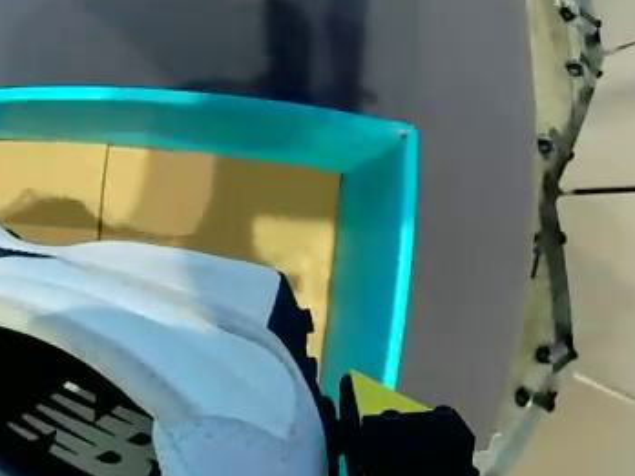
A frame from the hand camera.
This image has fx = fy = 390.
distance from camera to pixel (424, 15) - 36 cm
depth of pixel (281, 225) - 33 cm
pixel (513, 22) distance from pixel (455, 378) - 44 cm
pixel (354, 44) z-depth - 35 cm
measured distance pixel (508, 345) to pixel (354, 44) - 37 cm
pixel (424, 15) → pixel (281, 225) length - 28 cm
